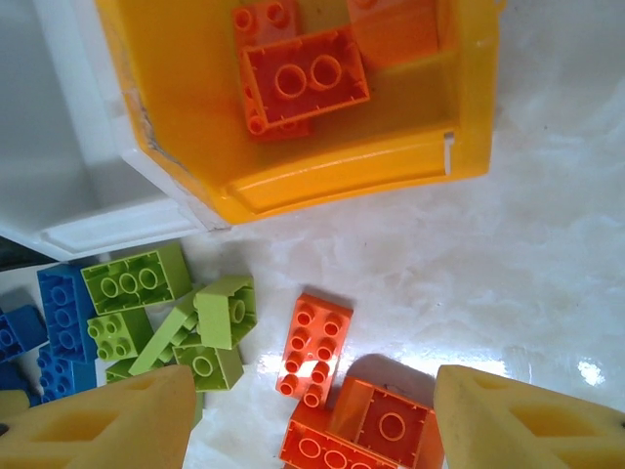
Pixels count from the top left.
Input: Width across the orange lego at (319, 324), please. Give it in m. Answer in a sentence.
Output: The orange lego at (319, 324) is roughly 0.030 m across.
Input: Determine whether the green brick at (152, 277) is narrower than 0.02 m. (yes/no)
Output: No.
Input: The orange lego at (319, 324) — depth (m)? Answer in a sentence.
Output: The orange lego at (319, 324) lies at roughly 0.213 m from the camera.
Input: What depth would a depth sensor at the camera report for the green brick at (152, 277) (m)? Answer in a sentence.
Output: In camera coordinates, the green brick at (152, 277) has a depth of 0.233 m.
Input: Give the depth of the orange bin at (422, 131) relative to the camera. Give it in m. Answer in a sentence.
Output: The distance from the camera to the orange bin at (422, 131) is 0.143 m.
